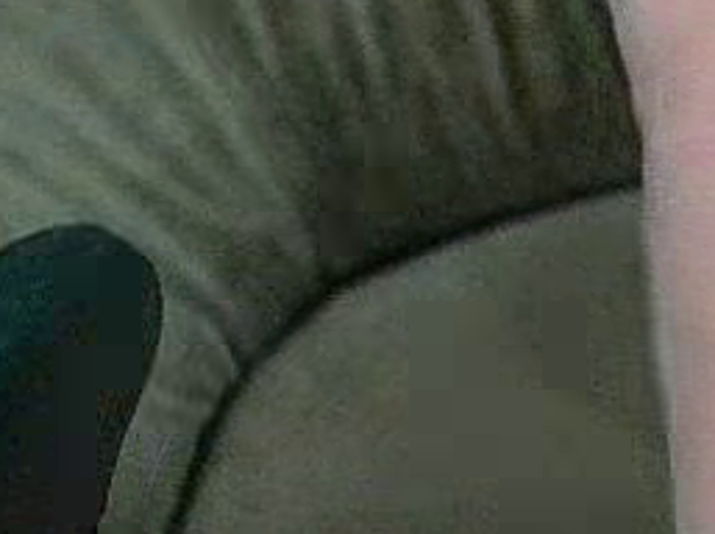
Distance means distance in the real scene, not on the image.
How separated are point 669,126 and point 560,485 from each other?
0.714 ft

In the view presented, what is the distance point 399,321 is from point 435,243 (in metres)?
0.073

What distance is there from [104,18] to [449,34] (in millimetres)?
196

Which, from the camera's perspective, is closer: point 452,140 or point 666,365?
point 666,365

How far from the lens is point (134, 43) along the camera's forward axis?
1.906ft

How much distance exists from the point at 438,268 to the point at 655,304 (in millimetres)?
299

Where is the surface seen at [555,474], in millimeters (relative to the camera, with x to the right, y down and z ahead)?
(101, 104, 567)

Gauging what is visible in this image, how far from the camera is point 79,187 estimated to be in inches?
21.84

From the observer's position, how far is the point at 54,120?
1.795 feet

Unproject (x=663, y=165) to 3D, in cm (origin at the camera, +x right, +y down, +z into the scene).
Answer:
(11.6, -3.8, 41.8)

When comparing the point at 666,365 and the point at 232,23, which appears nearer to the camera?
the point at 666,365

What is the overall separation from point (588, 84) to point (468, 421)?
0.219 m

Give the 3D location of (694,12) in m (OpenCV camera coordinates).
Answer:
(0.125, -0.094, 0.404)

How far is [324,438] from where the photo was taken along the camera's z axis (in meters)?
0.628

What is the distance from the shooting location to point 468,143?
68.1cm

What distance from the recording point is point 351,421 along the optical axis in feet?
2.070

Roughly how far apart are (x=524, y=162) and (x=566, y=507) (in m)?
0.236

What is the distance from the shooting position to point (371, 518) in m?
0.577

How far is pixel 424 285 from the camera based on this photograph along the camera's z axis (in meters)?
0.708

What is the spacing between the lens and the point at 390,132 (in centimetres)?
66.4
